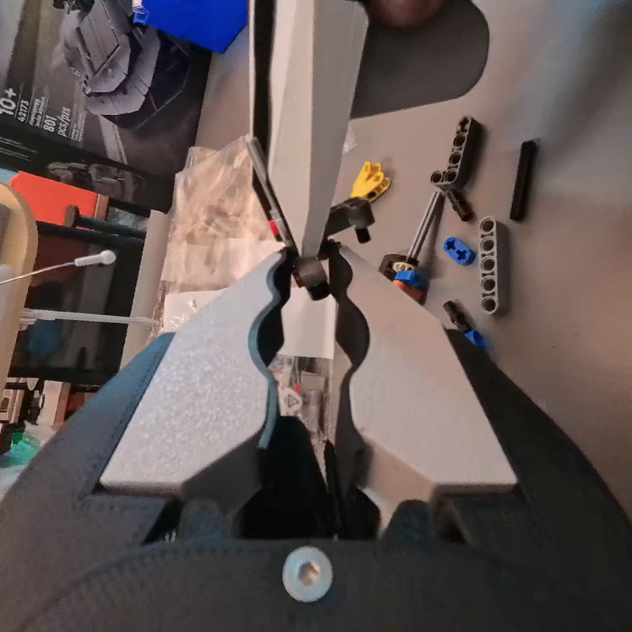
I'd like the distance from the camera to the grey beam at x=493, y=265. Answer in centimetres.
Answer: I'd estimate 16.1 cm.
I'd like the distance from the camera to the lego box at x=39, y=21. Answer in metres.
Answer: Maybe 0.417 m.
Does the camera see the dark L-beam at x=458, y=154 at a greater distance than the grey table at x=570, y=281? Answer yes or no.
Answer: Yes
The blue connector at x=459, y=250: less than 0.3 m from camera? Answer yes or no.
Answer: Yes
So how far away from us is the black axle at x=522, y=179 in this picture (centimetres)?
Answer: Maybe 15.3 cm.
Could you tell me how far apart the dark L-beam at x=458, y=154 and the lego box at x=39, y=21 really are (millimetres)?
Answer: roughly 502 mm
